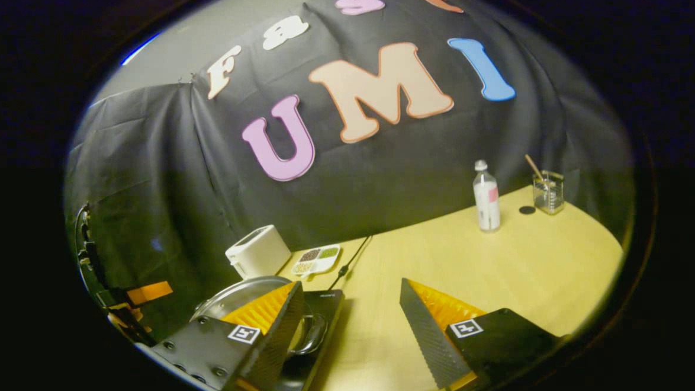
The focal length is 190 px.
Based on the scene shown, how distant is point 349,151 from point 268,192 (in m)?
0.359

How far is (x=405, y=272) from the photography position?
1.256 ft

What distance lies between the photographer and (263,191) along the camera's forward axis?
0.686 meters

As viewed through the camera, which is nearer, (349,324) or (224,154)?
(349,324)

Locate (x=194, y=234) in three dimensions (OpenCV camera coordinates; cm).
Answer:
(-68.1, 18.4, 62.0)

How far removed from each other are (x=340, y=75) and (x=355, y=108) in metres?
0.141

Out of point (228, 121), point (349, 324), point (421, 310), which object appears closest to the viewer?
point (421, 310)

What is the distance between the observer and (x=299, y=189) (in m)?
0.644

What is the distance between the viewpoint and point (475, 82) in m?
0.387

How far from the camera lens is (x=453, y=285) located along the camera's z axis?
0.904 feet

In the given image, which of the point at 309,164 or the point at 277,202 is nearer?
the point at 309,164

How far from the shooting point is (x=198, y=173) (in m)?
0.672

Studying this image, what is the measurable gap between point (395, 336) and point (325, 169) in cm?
54.0

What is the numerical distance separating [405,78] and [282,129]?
1.441ft

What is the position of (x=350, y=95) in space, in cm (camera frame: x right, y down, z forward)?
(0.7, -34.4, 49.8)

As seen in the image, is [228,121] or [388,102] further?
[228,121]

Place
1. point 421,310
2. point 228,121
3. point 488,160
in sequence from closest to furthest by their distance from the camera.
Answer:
point 421,310
point 488,160
point 228,121

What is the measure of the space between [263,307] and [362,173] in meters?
0.519

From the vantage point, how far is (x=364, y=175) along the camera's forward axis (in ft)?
1.893

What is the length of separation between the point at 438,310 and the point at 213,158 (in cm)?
94.6

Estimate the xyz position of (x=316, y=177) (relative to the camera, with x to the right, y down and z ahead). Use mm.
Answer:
(-102, -68, 616)

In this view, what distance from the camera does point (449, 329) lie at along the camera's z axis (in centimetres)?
5.9

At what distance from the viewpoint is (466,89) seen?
15.99 inches
